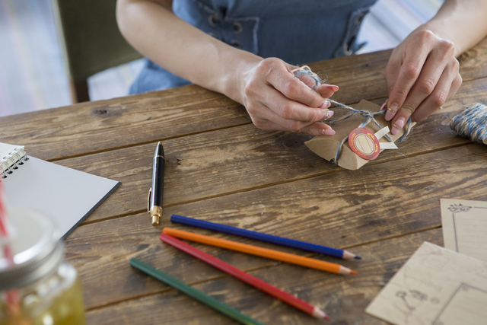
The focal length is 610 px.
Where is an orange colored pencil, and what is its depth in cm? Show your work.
Pixel: (259, 251)
Edges: (162, 230), (355, 272)
Size in pixels = √((355 - 162)² + (272 - 230)²) = 198 px
True size ≈ 16.7 cm
Depth = focal length · true size / size in pixels = 610 · 16.7 / 198 = 51.4 cm
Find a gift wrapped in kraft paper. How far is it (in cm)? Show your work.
Pixel: (358, 138)
Edges: (315, 153), (415, 123)
Size in pixels = √((415 - 315)² + (153 - 123)²) = 104 px
True size ≈ 10.3 cm
Depth = focal length · true size / size in pixels = 610 · 10.3 / 104 = 60.4 cm
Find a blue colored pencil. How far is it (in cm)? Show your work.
Pixel: (265, 237)
Edges: (170, 218), (361, 257)
Size in pixels = √((361 - 170)² + (257 - 218)²) = 195 px
True size ≈ 16.8 cm
Depth = focal length · true size / size in pixels = 610 · 16.8 / 195 = 52.6 cm
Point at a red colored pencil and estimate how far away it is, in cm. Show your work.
Pixel: (244, 277)
Edges: (160, 234), (328, 318)
Size in pixels = √((328 - 160)² + (318 - 234)²) = 188 px
True size ≈ 15.2 cm
Depth = focal length · true size / size in pixels = 610 · 15.2 / 188 = 49.3 cm
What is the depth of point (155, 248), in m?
0.525
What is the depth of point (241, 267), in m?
0.508
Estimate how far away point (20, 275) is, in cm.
39.0
